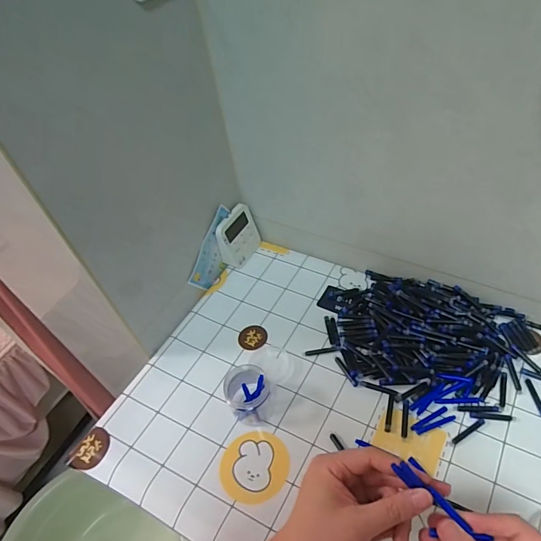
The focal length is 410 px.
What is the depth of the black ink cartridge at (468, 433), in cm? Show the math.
Edges: (452, 444), (484, 419)
Physical span ~ 4.6 cm
Span in pixels = sqrt((484 - 452)**2 + (444 - 419)**2) = 41 px
Distance from the camera = focal length * physical span / span in pixels = 410 * 4.6 / 41 = 46.0 cm
